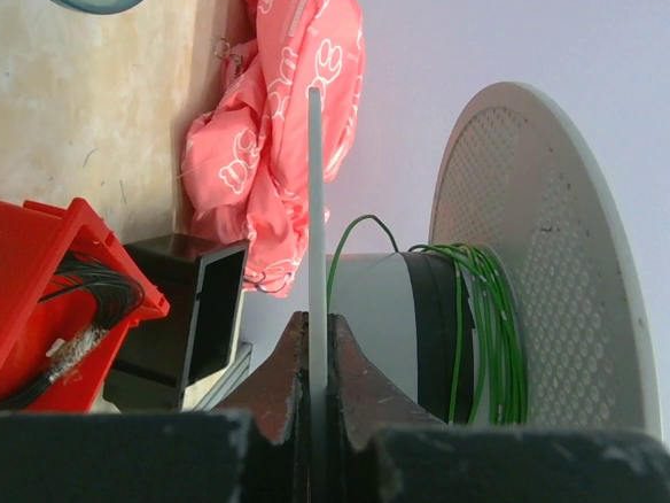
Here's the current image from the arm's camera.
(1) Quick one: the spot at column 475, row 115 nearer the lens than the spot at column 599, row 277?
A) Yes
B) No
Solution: B
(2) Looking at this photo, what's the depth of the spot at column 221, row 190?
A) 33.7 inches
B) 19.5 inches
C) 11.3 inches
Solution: B
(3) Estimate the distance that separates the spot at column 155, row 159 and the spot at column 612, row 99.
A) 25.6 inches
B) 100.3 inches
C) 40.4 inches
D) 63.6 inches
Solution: A
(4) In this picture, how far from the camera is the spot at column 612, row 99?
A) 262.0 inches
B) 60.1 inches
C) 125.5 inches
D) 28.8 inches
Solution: D
